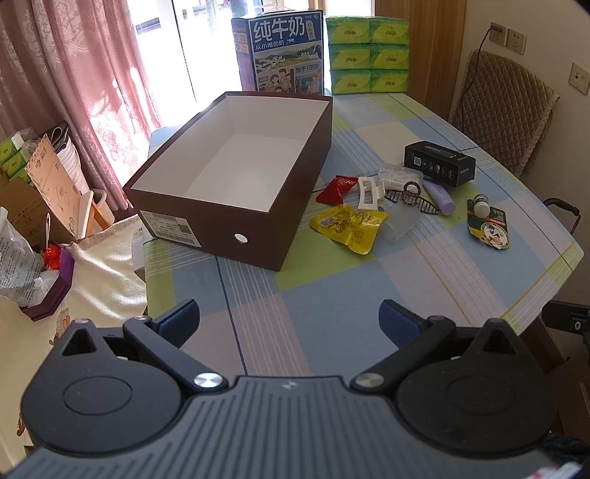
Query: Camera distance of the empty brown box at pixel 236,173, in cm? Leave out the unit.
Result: 53.1
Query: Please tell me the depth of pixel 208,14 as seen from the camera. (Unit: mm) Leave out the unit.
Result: 1346
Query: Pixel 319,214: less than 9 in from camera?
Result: nope
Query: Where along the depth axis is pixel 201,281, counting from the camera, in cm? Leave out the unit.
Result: 37.9
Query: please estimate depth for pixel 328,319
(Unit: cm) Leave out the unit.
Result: 32.7
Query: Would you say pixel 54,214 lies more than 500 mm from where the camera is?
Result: yep
